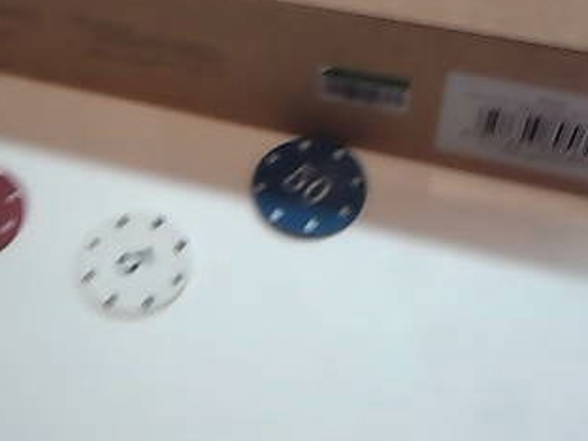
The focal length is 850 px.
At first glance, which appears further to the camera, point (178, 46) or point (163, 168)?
point (163, 168)

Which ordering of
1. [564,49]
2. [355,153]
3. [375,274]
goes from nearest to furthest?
[564,49] → [375,274] → [355,153]

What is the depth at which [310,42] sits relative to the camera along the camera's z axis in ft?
0.835

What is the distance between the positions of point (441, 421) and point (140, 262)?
0.106 metres

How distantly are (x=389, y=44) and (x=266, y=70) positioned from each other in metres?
0.044

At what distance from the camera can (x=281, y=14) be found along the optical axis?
0.247m

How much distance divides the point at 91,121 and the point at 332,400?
13.3 cm

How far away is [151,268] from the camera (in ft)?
0.913

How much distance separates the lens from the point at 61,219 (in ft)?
0.951

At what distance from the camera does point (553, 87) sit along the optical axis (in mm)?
244

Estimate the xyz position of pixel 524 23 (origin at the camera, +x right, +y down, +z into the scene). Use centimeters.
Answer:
(6.1, -5.2, 23.3)

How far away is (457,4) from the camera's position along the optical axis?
0.778 feet

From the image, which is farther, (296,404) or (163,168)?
(163,168)

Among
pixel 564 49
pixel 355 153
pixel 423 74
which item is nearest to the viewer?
pixel 564 49

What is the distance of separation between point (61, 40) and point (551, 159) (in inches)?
6.49

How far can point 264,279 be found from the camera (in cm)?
27.7

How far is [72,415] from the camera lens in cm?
26.0

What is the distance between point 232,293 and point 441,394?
0.071 m

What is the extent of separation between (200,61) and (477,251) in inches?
4.23

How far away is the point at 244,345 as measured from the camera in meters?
0.267

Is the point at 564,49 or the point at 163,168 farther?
the point at 163,168

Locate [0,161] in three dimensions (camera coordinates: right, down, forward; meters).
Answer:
(-0.106, -0.021, 0.302)

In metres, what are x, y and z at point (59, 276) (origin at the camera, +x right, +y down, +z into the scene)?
(-0.078, 0.019, 0.281)
